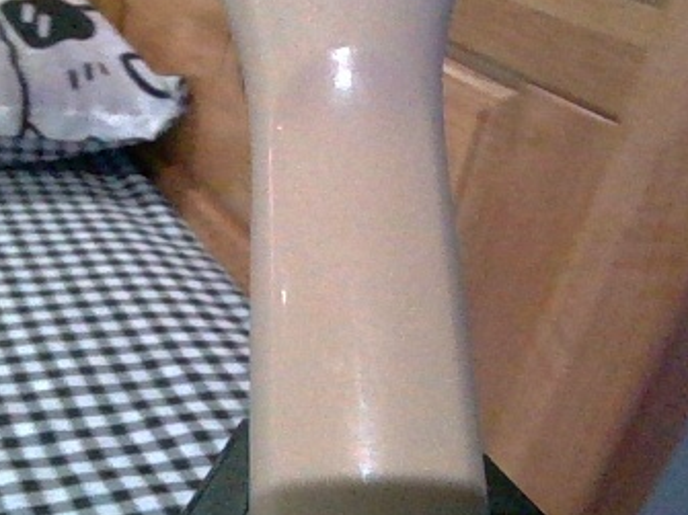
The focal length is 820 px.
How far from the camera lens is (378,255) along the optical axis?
84mm

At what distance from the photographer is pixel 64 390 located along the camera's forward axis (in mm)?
517

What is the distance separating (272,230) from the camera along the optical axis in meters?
0.088

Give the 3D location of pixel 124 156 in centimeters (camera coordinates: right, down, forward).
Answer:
(-24.7, -11.3, 90.2)

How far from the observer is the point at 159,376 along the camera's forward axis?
55.3cm

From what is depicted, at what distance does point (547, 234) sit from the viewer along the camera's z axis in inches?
17.35

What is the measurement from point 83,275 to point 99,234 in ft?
0.285

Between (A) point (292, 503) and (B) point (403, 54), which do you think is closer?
(A) point (292, 503)

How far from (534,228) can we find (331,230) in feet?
1.233

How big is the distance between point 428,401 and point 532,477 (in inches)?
16.06

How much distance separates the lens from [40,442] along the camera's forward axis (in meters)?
0.469

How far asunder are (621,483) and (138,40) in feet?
2.035

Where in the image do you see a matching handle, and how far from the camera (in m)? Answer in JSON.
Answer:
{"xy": [360, 280], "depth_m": 0.083}

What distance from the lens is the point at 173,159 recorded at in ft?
2.580

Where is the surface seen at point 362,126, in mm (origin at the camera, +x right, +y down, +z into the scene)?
(2, -15, 92)

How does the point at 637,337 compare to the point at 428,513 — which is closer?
the point at 428,513

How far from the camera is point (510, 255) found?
1.515 ft

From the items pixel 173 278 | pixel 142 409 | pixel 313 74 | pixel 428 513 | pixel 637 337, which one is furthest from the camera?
pixel 173 278
